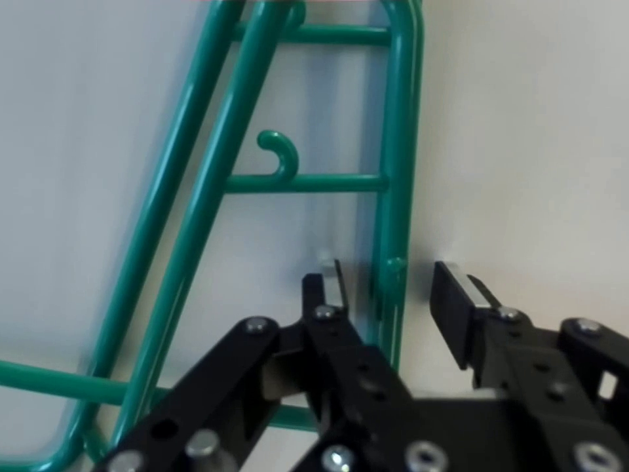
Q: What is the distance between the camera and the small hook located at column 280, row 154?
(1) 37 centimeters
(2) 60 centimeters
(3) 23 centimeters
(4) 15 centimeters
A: (4)
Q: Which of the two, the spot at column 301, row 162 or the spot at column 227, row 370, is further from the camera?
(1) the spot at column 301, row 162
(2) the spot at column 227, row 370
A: (1)
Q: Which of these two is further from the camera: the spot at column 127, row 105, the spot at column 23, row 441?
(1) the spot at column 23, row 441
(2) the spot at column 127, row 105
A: (1)
